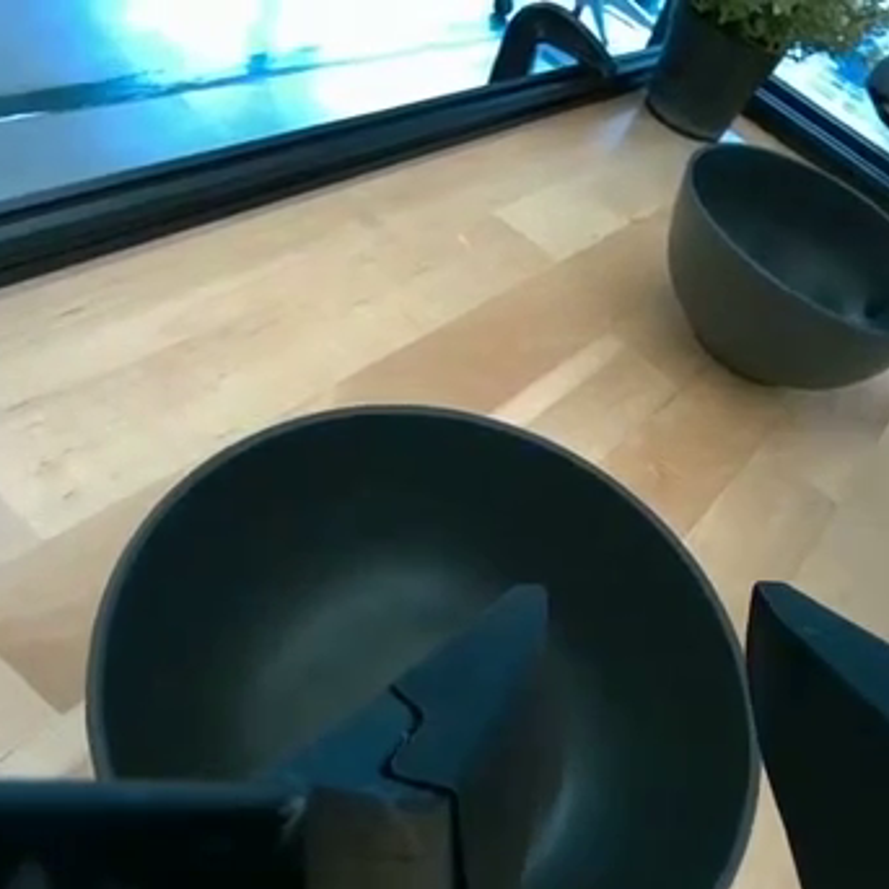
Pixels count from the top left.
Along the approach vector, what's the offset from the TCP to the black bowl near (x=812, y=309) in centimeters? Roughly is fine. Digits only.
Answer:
28
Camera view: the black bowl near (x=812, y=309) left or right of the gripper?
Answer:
right
